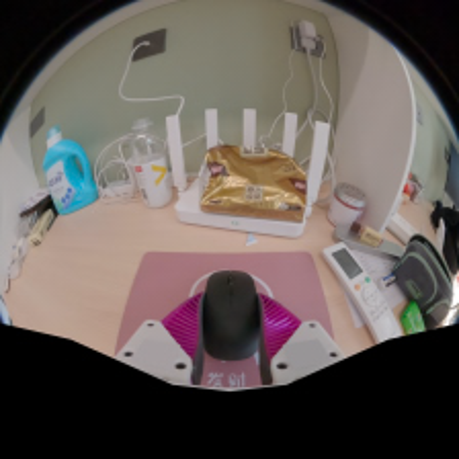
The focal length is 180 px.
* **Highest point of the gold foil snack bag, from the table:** 121mm
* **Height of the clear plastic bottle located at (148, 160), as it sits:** 175mm
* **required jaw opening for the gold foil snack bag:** 94mm
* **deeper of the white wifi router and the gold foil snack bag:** the white wifi router
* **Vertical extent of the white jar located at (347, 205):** 70mm
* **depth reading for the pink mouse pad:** 226mm
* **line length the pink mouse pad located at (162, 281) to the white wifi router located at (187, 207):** 131mm
